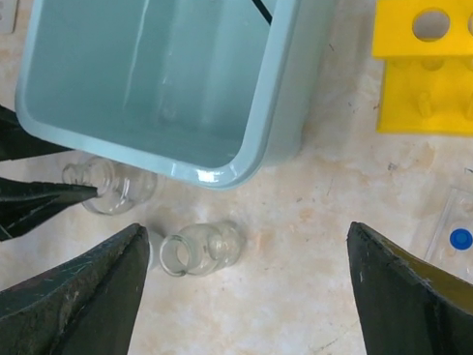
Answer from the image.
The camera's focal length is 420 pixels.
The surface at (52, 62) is 12.6 centimetres above the work surface.
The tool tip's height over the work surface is 22.9 centimetres.
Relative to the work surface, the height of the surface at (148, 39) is 2.5 centimetres.
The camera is 36.5 centimetres above the work surface.
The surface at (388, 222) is 0.0 centimetres above the work surface.
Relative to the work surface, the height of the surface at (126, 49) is 4.9 centimetres.
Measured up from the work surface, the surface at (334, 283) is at 0.0 centimetres.
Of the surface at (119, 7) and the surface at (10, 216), the surface at (119, 7) is lower.
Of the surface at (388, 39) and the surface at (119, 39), the surface at (119, 39) is lower.
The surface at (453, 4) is 9.1 centimetres above the work surface.
